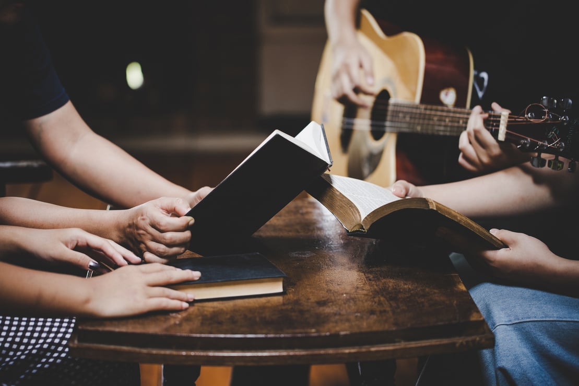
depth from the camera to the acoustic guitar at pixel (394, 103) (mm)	1721
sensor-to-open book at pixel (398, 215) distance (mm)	899
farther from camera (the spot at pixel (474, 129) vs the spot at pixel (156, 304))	spot at pixel (474, 129)
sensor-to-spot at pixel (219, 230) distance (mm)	970
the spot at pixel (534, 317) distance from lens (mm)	982
